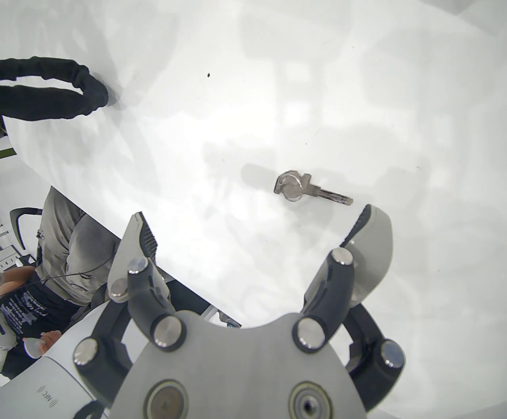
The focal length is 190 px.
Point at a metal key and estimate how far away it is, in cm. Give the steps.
Location: (293, 185)
Endpoints: (276, 182), (353, 200)
Span in pixels = sqrt((353 - 276)^2 + (200 - 182)^2) = 79 px
True span: about 6.4 cm
Distance from the camera = focal length * true span / span in pixels = 190 * 6.4 / 79 = 15.4 cm
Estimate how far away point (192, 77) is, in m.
0.161
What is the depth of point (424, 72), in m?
0.099
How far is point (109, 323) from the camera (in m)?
0.075
